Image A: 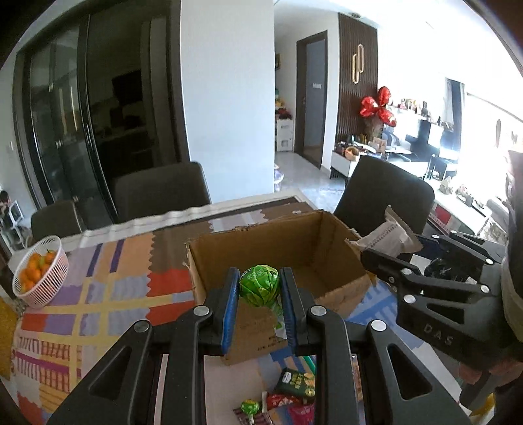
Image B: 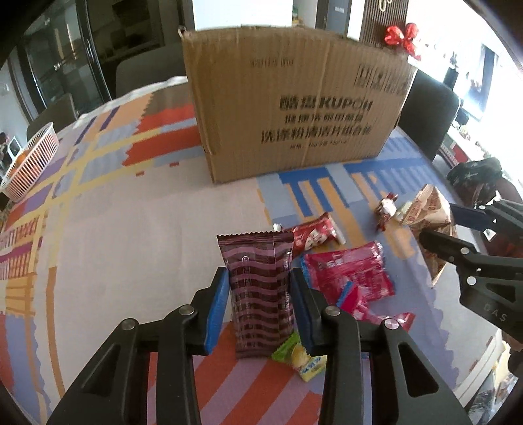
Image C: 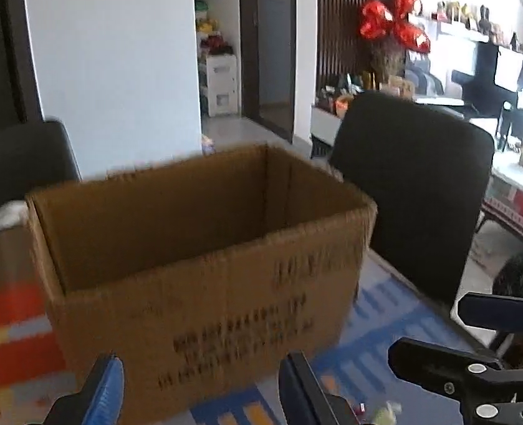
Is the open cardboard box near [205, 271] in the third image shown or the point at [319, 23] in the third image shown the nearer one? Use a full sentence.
The closer one is the open cardboard box near [205, 271] in the third image shown.
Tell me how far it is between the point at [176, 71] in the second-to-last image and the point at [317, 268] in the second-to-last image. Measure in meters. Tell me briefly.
It's about 0.7 m.
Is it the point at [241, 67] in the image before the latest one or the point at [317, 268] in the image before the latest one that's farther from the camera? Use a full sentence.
It's the point at [317, 268] in the image before the latest one.
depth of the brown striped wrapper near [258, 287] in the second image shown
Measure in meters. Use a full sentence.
The brown striped wrapper near [258, 287] in the second image shown sits about 0.1 m away.
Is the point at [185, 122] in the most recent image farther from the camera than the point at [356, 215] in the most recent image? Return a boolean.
true
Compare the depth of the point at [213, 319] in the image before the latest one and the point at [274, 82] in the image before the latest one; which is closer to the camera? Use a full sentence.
The point at [213, 319] in the image before the latest one is nearer.
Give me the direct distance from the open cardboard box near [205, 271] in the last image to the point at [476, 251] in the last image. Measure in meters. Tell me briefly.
Straight line: 2.0 m.
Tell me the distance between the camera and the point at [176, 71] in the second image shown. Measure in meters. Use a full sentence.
The point at [176, 71] in the second image shown sits about 0.5 m away.
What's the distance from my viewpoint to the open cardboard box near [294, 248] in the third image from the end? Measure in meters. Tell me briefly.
0.4 m.
